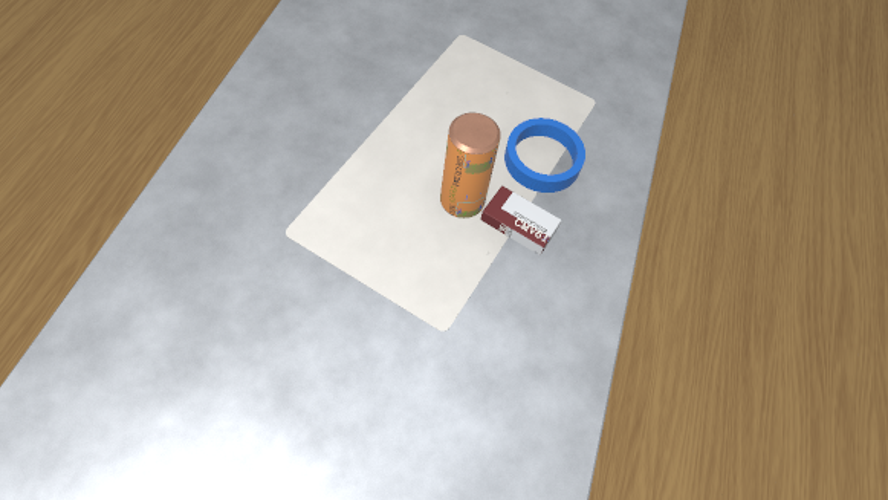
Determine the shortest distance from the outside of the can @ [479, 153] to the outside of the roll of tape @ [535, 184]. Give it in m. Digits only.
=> 0.045
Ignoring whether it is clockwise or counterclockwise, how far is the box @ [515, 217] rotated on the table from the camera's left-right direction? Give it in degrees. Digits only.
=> 33
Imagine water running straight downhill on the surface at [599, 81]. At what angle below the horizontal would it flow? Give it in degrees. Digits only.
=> 0
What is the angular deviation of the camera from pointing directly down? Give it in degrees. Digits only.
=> 28
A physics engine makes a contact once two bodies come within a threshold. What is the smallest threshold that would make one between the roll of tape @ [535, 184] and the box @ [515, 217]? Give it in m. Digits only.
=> 0.027
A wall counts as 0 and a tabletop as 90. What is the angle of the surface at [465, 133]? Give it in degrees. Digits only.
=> 89
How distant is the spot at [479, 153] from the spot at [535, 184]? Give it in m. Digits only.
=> 0.149
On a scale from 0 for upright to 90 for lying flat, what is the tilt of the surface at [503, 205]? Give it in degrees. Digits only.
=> 90
